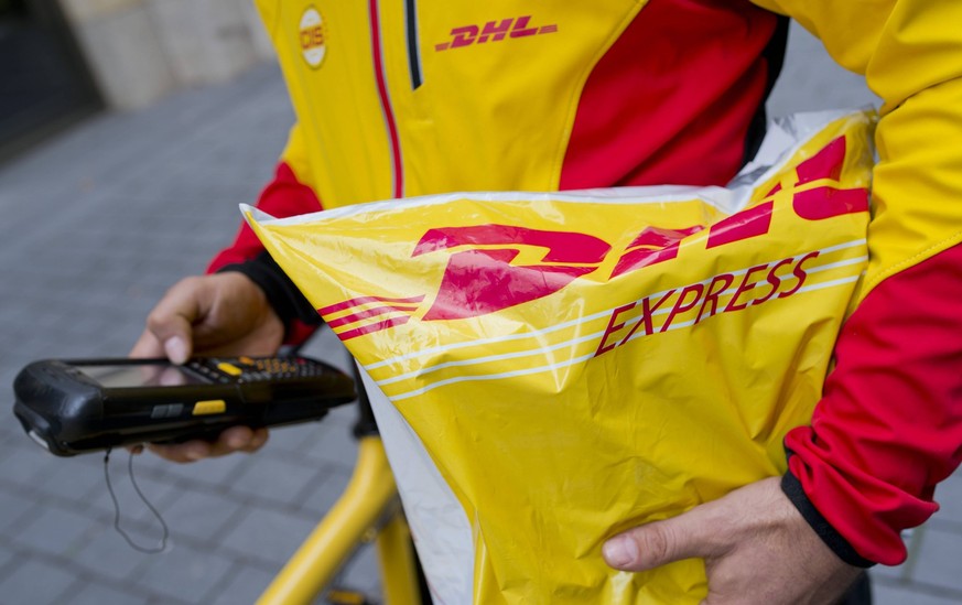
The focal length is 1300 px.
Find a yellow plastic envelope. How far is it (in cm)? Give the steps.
Location: (587, 355)
Endpoints: (385, 430), (865, 249)
Size in pixels = √((865 - 385)² + (430 - 249)²) = 513 px
True size ≈ 28.3 cm
Depth = focal length × true size / size in pixels = 1300 × 28.3 / 513 = 71.7 cm
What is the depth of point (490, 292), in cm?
69.8
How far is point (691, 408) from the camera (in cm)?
72.5
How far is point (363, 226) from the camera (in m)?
0.720
